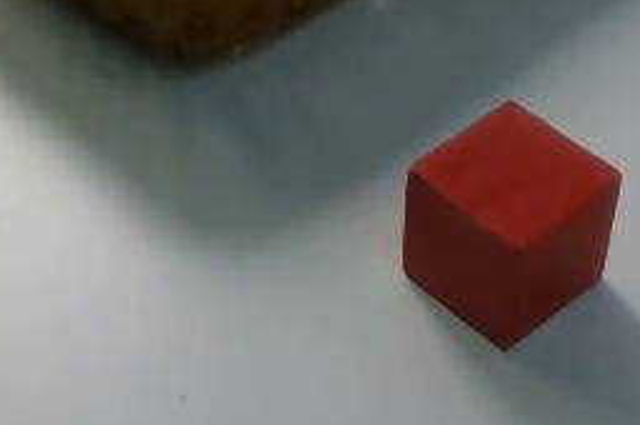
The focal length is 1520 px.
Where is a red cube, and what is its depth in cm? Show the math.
Position in the image: (508, 203)
Endpoints: (442, 304), (570, 140)
Size in the image = √((570 - 442)² + (304 - 140)²) = 208 px
Physical size ≈ 6.7 cm
Depth = focal length × physical size / size in the image = 1520 × 6.7 / 208 = 49.0 cm
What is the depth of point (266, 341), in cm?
50.3
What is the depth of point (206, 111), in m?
0.58
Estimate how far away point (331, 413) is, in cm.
48.2
